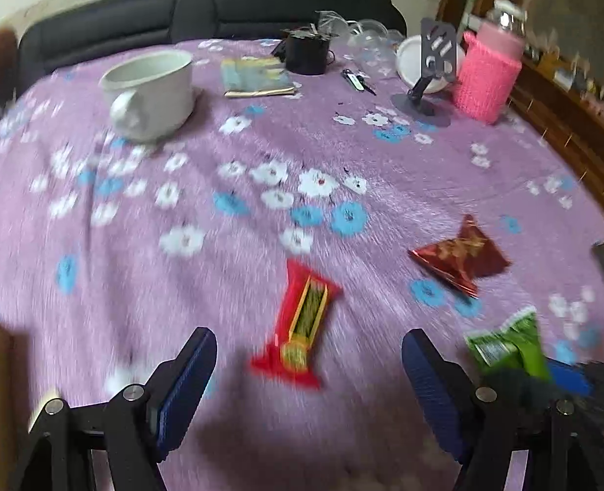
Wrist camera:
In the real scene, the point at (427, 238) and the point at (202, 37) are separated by 121.6 cm, point to point.
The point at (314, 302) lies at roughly 14.4 cm from the camera.
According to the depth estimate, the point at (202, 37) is 94.5 cm from the camera.
